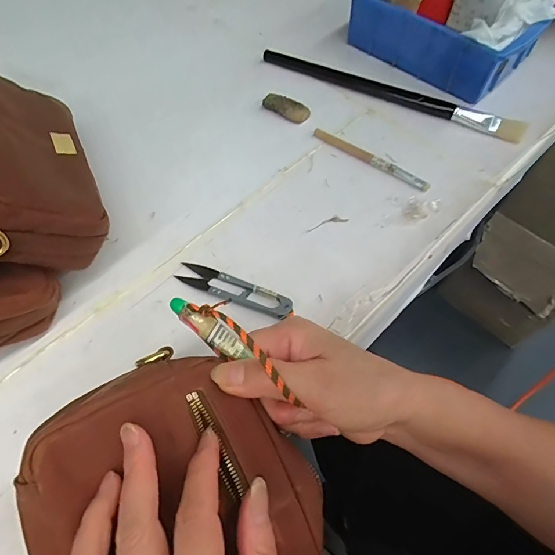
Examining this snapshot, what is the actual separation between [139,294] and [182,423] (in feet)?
0.479

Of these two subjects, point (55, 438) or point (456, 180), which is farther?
point (456, 180)

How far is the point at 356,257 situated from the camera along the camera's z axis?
350mm

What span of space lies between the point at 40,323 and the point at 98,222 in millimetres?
89

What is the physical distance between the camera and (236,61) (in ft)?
1.613

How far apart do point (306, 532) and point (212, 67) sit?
0.474 meters

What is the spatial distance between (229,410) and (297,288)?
13.4 centimetres

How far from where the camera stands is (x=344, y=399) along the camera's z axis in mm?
225

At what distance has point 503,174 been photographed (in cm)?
40.5

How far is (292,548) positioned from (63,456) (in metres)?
0.129

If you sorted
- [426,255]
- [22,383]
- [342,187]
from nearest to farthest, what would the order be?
[22,383] < [426,255] < [342,187]

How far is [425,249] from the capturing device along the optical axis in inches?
13.96

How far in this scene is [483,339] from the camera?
116.6 cm

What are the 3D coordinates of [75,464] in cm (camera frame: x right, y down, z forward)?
(-9.9, 9.2, 20.3)

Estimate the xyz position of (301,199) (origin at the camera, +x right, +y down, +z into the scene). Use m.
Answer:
(0.022, -0.074, 0.392)

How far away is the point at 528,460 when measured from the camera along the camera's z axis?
257mm

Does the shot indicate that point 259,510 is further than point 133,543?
Yes

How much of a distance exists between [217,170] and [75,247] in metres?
0.165

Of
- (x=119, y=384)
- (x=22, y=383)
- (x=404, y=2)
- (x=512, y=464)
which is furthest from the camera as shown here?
(x=404, y=2)

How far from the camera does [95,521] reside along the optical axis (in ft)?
0.619

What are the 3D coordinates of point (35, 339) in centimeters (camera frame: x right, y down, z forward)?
(-18.5, 4.8, 31.4)

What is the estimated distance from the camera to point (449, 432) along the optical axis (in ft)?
0.829
